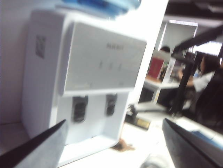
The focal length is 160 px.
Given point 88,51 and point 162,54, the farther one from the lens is point 162,54.
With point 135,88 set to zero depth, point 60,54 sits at -66 cm.
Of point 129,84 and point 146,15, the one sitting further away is point 146,15.
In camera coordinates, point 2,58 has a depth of 48 cm.
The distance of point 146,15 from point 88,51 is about 59 cm.
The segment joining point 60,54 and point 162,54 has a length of 175 cm.
